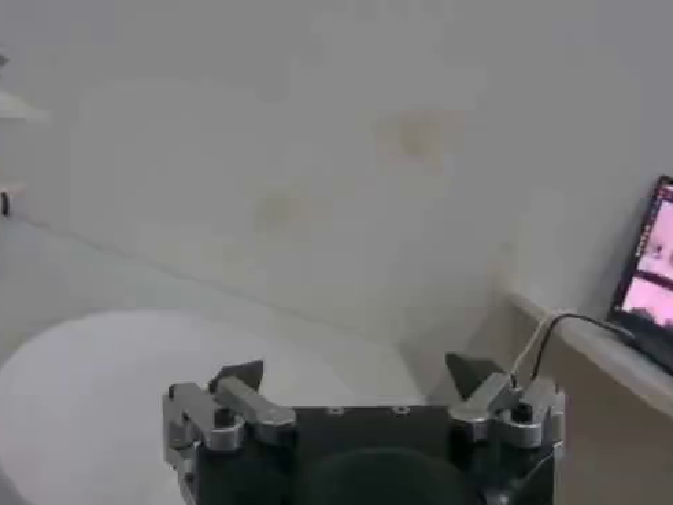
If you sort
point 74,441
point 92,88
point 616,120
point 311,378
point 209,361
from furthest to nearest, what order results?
point 616,120 > point 92,88 > point 311,378 > point 209,361 > point 74,441

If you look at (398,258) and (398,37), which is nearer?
(398,37)

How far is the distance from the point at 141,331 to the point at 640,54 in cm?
76.8

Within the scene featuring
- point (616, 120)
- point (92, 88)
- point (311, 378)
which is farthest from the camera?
point (616, 120)

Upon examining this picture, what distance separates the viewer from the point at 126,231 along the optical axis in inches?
25.74

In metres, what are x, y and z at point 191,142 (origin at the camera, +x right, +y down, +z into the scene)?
(-0.205, -0.155, 0.632)

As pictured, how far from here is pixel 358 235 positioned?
2.241 feet

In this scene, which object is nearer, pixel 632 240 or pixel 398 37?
pixel 398 37

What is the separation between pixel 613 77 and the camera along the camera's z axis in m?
0.657

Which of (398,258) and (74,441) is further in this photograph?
(398,258)

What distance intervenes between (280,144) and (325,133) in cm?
6.7

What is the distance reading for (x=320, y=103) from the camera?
0.634 meters

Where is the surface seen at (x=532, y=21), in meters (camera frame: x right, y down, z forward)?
(0.277, -0.326, 0.630)

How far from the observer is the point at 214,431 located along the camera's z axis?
0.120m

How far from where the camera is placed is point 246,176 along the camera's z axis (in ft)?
2.131

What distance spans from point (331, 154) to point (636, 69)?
0.470 metres

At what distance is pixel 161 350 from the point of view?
0.433m

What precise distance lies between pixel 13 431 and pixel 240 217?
432 millimetres

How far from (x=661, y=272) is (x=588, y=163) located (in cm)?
19.9

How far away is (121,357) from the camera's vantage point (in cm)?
39.7

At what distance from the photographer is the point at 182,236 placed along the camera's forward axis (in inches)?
26.06

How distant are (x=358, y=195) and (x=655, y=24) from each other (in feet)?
1.627

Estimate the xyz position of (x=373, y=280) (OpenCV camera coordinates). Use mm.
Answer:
(58, 44, 702)
